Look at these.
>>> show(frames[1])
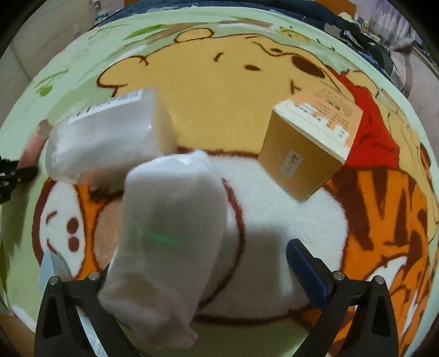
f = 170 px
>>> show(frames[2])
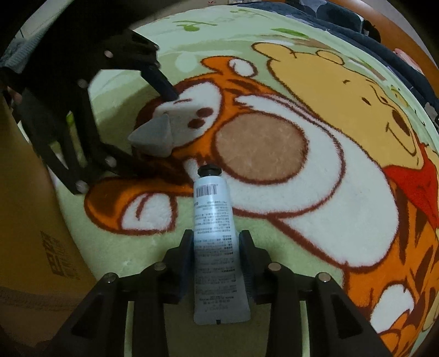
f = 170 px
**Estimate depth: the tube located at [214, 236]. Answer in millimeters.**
95

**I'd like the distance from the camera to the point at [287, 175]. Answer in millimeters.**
116

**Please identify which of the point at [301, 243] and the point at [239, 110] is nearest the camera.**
point at [301, 243]

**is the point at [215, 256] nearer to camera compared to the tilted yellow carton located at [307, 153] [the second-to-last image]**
No

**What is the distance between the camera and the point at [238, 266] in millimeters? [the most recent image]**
89

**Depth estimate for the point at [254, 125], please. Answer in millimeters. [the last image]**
137

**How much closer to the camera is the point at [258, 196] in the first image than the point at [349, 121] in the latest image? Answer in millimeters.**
27

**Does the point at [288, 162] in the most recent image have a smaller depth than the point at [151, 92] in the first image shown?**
No

